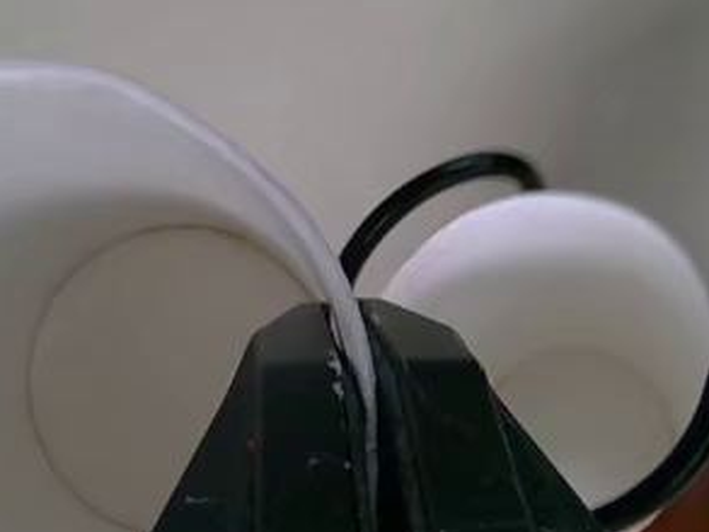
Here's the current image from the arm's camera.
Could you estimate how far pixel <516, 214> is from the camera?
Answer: Roughly 22 centimeters from the viewpoint.
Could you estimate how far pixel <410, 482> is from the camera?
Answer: Roughly 7 centimeters from the viewpoint.
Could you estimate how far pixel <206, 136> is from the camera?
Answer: Roughly 8 centimeters from the viewpoint.
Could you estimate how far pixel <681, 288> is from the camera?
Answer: Roughly 22 centimeters from the viewpoint.
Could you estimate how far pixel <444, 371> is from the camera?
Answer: Roughly 8 centimeters from the viewpoint.
